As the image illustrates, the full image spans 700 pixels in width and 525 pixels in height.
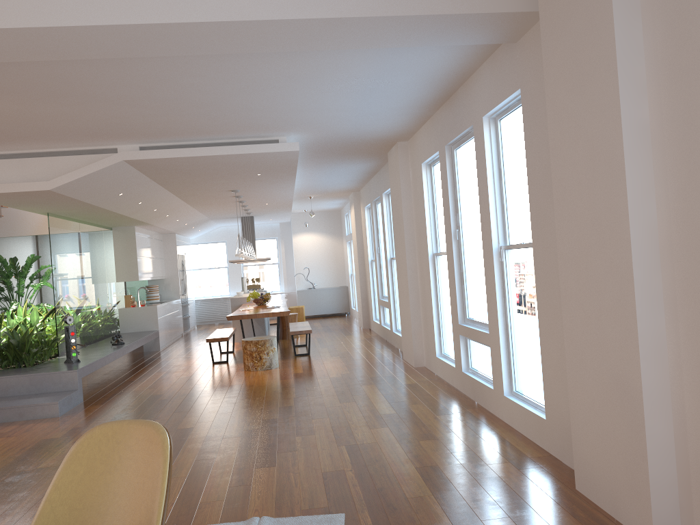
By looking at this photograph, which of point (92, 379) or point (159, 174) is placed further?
point (92, 379)

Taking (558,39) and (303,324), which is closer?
(558,39)

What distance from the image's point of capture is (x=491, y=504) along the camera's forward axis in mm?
3124

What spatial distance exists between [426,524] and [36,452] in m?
3.39

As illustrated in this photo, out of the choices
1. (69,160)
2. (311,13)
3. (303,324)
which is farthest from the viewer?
(303,324)

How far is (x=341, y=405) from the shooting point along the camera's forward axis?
221 inches

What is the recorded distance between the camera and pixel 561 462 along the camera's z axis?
3.67 m

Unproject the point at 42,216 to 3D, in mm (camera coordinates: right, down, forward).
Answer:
(-5719, -857, 11258)

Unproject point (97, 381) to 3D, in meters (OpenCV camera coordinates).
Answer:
(-3.33, 1.57, 7.98)

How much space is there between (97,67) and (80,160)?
2561 mm

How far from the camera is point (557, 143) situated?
3.16 metres

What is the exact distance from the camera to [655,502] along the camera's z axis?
2.56 meters

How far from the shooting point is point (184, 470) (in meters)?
4.05

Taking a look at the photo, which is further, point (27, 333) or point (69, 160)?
point (27, 333)

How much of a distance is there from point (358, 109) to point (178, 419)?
3282mm

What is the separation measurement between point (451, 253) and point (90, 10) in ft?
12.1

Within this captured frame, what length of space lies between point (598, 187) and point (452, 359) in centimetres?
368

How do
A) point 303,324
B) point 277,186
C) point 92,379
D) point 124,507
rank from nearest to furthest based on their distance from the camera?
1. point 124,507
2. point 92,379
3. point 277,186
4. point 303,324

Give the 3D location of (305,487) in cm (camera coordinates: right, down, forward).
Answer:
(-26, 133, 357)

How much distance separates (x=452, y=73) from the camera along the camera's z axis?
4.70m

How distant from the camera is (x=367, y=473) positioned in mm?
3730

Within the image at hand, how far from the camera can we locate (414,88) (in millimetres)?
5035

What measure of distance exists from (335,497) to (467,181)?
9.97 feet
